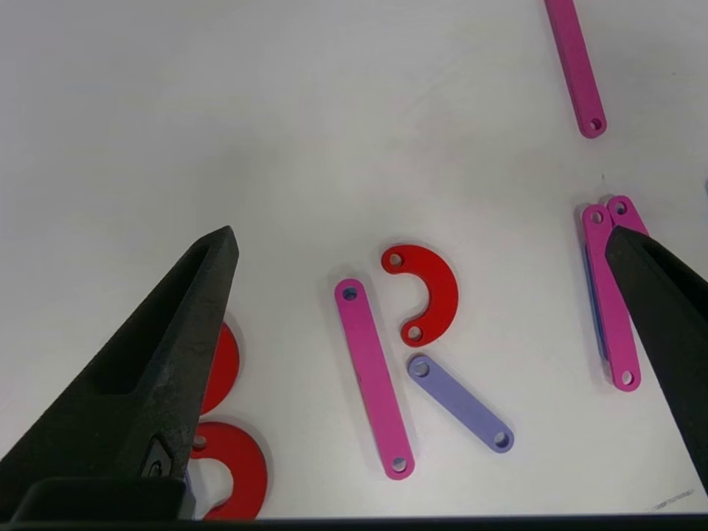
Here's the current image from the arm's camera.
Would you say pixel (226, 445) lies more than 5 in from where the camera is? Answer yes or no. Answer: yes
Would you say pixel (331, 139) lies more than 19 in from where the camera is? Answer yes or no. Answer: no
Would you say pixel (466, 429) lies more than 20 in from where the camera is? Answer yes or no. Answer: no
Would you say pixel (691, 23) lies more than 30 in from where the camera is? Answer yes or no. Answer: no
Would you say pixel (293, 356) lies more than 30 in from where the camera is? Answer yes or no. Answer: no
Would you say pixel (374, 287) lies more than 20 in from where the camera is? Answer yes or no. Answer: no
